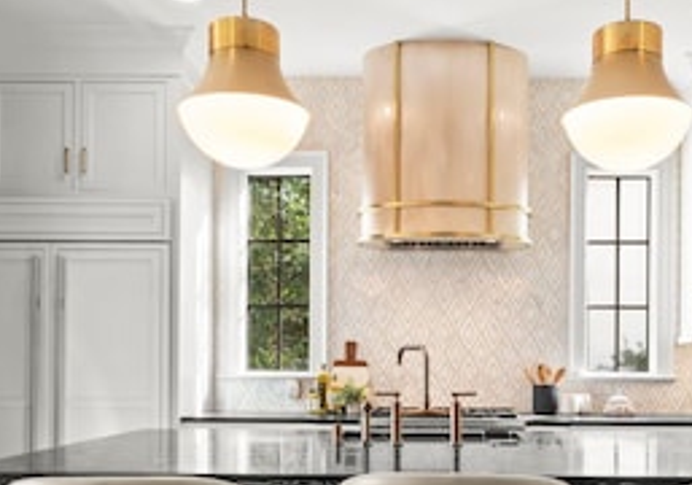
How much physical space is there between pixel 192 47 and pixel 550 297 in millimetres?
2391

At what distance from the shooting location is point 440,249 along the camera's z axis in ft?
17.7

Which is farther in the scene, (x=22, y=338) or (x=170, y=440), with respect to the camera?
(x=22, y=338)

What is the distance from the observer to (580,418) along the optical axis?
4.73 meters

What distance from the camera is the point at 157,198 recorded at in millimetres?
4993

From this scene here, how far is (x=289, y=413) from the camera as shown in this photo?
5109 millimetres

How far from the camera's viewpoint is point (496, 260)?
5.42m

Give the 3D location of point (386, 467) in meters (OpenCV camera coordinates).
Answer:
(0.10, 0.54, 2.21)

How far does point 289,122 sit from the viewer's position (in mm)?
2709

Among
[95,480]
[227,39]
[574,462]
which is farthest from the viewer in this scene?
[227,39]

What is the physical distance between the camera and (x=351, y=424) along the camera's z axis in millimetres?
4283

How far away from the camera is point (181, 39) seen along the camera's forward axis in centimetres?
506

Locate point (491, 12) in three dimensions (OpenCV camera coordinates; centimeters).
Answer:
(70, -108, 458)

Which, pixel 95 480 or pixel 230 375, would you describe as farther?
pixel 230 375

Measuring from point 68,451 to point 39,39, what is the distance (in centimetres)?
307

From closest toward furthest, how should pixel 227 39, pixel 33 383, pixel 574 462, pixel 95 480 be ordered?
1. pixel 95 480
2. pixel 574 462
3. pixel 227 39
4. pixel 33 383

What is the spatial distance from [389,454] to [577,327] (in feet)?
10.1

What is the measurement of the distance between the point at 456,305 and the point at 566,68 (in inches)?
57.8

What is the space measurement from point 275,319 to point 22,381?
1404 mm

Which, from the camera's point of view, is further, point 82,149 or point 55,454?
point 82,149

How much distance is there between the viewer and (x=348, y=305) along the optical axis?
18.0ft

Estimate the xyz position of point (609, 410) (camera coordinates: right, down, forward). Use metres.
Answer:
(1.48, 0.94, 5.05)

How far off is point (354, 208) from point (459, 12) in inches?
55.0
